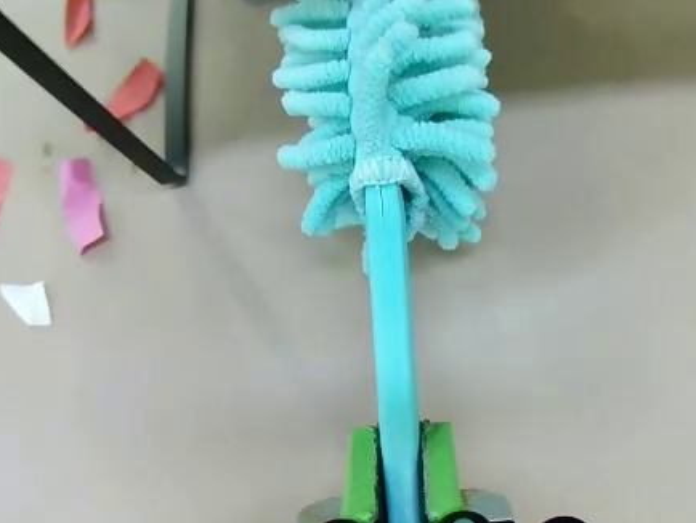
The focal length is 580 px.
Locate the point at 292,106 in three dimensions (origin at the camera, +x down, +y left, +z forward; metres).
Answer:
(-0.044, 0.016, 0.162)

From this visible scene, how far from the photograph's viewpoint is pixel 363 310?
0.740 ft

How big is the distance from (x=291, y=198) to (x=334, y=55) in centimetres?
8.7

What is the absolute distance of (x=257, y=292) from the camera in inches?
9.23

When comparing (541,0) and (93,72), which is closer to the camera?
(541,0)

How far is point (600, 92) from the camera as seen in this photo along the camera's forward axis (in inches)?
9.20

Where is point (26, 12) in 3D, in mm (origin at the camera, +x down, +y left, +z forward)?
(-163, 206, 312)

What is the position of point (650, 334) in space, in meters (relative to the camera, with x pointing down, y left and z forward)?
(0.027, -0.117, 0.204)

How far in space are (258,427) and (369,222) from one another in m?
0.110

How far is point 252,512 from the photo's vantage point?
0.212 metres

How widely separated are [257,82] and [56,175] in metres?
0.112

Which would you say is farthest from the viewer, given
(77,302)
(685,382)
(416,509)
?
(77,302)

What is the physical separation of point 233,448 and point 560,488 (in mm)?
127

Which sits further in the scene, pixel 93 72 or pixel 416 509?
pixel 93 72

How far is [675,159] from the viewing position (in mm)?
220

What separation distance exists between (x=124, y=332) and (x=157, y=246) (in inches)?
1.60

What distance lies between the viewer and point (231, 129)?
0.258 meters

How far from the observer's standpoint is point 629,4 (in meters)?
0.244

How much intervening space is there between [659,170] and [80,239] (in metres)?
0.259

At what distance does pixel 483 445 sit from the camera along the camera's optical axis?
0.205m

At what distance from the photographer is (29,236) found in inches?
10.33

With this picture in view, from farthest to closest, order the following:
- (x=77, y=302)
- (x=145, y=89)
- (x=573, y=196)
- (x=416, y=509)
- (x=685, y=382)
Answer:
1. (x=145, y=89)
2. (x=77, y=302)
3. (x=573, y=196)
4. (x=685, y=382)
5. (x=416, y=509)

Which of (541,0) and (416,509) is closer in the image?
(416,509)
